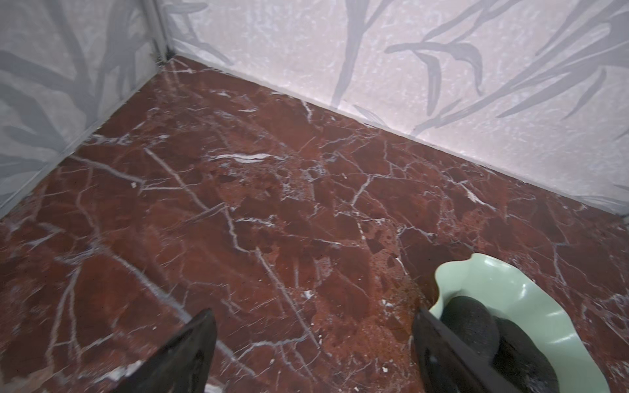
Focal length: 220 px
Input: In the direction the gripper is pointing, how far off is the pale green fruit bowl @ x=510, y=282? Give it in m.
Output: 0.162 m.
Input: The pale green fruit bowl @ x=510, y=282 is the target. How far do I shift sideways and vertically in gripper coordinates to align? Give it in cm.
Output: 28.2 cm to the right, 15.5 cm down.
